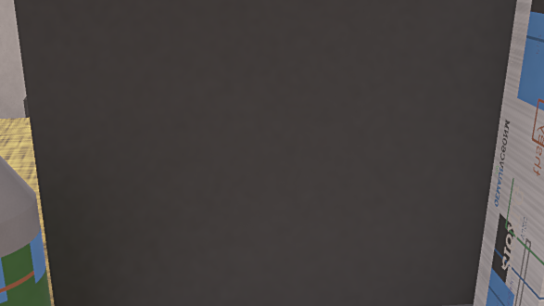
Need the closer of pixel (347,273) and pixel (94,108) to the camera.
pixel (94,108)
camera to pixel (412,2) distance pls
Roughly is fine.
313 millimetres
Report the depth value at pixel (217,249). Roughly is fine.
344 millimetres
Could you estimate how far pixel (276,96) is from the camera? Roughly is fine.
320 millimetres
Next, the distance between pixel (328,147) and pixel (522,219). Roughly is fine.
108 millimetres
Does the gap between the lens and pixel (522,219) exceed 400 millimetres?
no
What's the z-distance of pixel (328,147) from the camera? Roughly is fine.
333 millimetres
